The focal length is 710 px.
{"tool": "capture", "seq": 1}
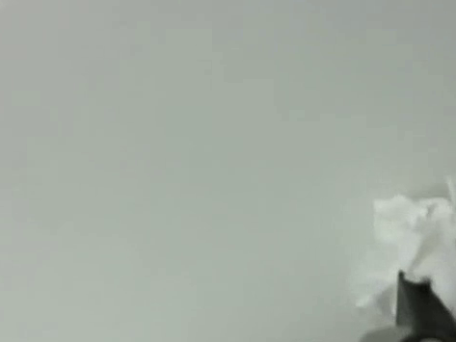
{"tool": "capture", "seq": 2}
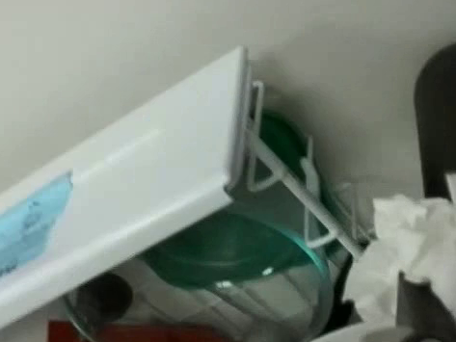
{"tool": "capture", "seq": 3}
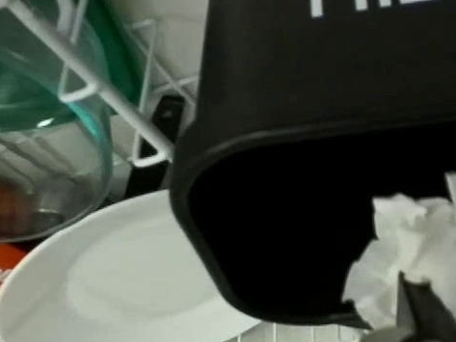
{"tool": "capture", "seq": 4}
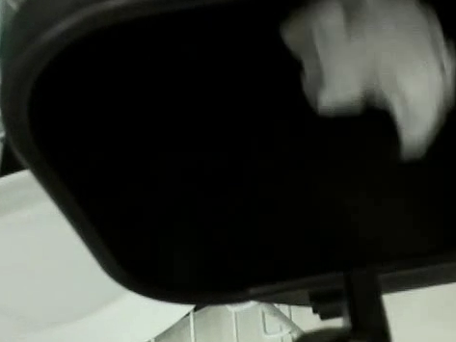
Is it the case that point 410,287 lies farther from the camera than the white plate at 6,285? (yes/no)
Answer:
no
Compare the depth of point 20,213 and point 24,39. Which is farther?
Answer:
point 20,213
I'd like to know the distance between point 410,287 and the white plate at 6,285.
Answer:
approx. 27 cm
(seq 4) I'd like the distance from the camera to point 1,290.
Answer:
approx. 43 cm
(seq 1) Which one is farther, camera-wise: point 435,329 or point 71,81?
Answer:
point 71,81
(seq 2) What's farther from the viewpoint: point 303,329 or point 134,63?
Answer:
point 303,329
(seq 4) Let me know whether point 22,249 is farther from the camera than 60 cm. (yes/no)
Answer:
no
